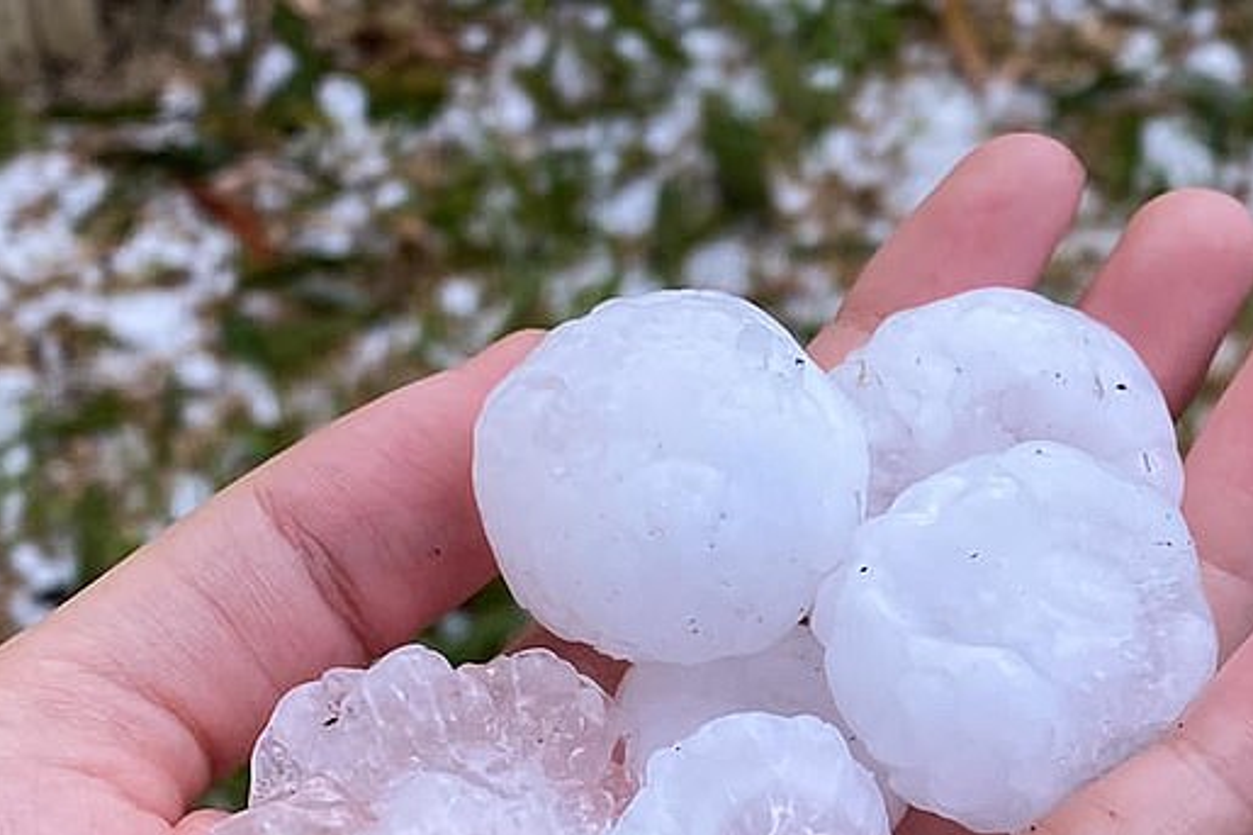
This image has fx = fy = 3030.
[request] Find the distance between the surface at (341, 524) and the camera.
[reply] 33 cm
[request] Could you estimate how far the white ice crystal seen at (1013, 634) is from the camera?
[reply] 30 cm
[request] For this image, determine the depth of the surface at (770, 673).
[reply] 32 cm
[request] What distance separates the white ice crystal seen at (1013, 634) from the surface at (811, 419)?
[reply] 3 cm
